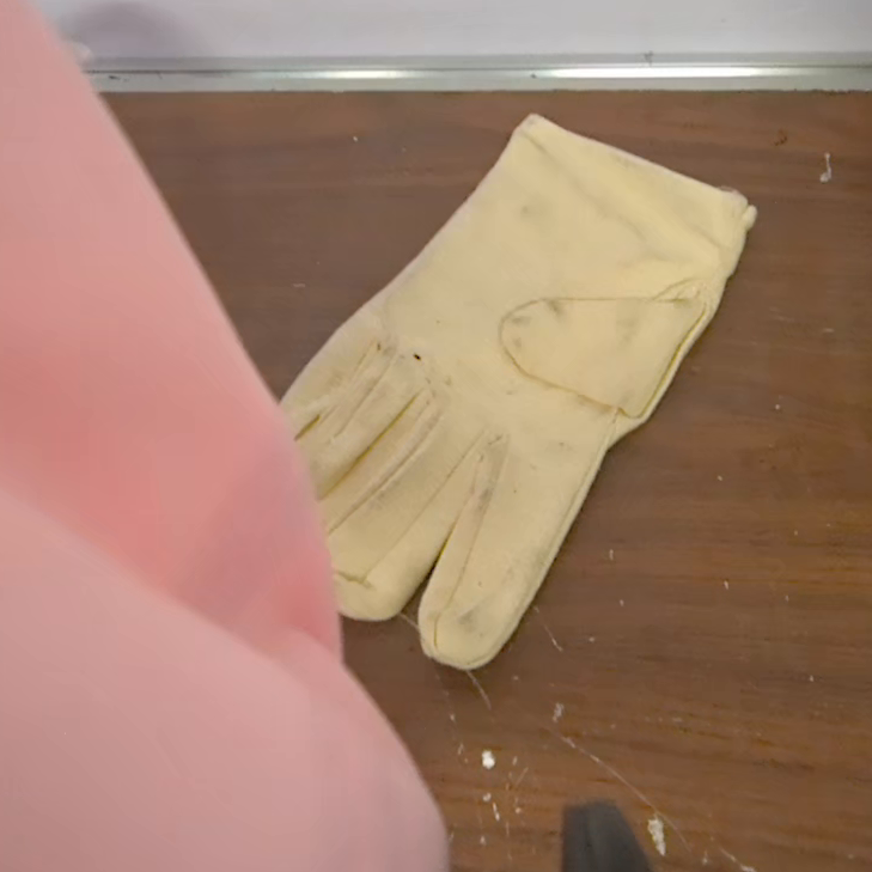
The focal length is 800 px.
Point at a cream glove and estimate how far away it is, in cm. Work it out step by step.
Position in the image: (461, 407)
Edge pixels: (374, 298), (609, 446)
Size in pixels = sqrt((609 - 374)**2 + (446 - 298)**2) = 278 px
Actual size ~ 12.4 cm
Depth = focal length * actual size / size in pixels = 800 * 12.4 / 278 = 35.7 cm
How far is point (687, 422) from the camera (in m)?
0.339
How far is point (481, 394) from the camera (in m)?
0.340
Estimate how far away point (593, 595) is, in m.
0.302
